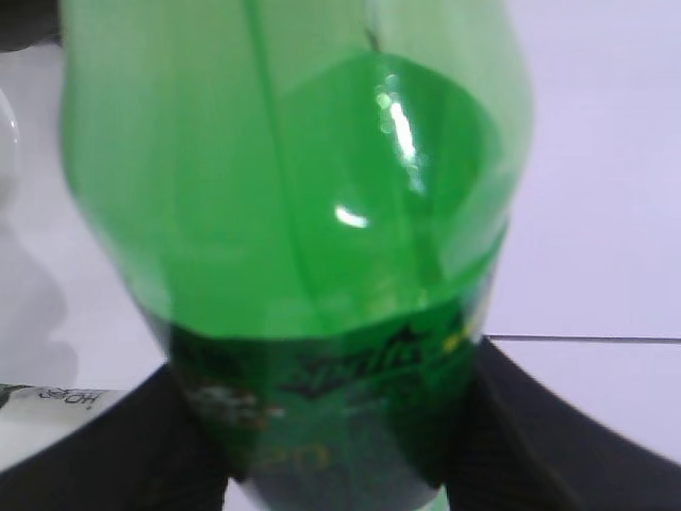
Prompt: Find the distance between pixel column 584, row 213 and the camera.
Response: ~31.0 centimetres

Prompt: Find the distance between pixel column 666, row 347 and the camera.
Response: ~28.8 centimetres

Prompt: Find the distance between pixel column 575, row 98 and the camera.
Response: ~32.1 centimetres

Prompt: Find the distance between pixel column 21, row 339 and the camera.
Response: ~29.5 centimetres

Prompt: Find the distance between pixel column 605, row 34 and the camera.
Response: ~32.2 centimetres

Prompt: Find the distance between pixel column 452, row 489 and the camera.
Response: ~10.1 centimetres

